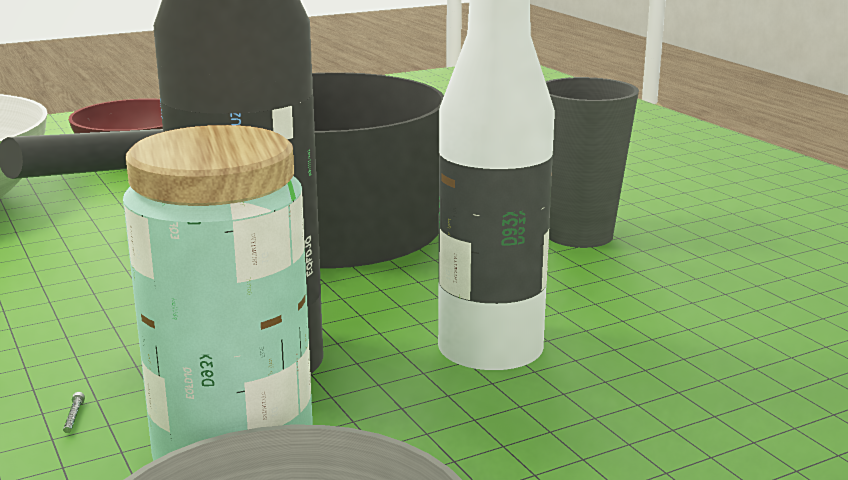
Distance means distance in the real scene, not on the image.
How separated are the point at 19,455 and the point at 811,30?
396.5 cm

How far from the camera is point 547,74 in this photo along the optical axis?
1.237m

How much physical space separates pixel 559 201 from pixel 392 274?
0.129m

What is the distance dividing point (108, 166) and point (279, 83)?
14.5cm

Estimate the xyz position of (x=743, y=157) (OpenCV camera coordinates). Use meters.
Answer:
(0.284, -0.073, 0.934)

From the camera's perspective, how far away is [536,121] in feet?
1.732

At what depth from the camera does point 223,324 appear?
43.2 cm

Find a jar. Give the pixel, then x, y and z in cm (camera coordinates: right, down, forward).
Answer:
(218, 282), at (-8.3, 1.7, 42.4)

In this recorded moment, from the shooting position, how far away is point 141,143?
44.5cm

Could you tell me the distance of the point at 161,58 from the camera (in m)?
0.502

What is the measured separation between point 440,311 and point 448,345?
19 millimetres

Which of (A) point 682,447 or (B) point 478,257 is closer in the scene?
(A) point 682,447

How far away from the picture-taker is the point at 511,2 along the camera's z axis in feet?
1.690

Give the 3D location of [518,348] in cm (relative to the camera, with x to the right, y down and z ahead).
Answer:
(5.1, 5.9, 57.2)

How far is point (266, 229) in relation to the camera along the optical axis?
0.426 meters

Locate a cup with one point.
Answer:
(588, 157)

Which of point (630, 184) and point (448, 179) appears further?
point (630, 184)

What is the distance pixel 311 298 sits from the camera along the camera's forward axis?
0.556 metres

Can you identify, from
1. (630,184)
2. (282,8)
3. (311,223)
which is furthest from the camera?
(630,184)
